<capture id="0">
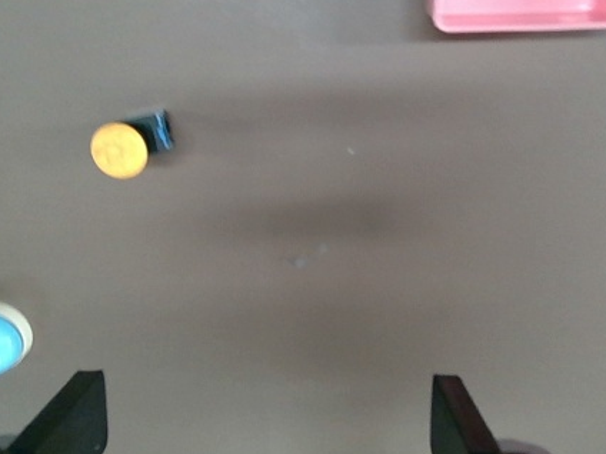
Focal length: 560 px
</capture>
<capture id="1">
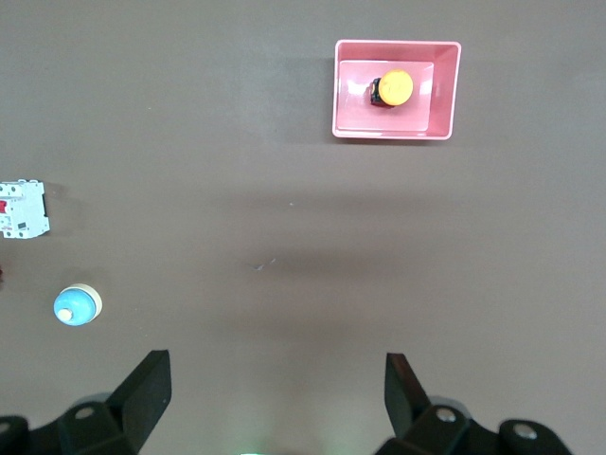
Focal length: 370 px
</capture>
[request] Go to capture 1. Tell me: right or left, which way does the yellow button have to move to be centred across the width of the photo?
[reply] left
